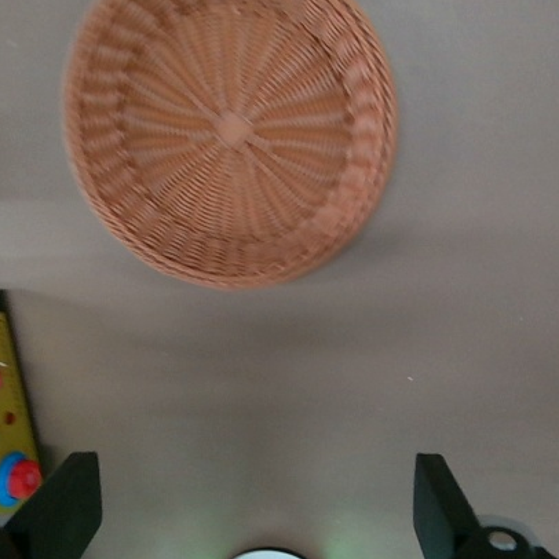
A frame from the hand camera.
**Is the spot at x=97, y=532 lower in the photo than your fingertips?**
yes

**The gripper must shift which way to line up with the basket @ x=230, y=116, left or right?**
left

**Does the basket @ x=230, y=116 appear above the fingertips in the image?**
yes

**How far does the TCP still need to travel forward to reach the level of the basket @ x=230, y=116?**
370mm

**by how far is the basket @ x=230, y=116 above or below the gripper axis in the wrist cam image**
up: 158mm

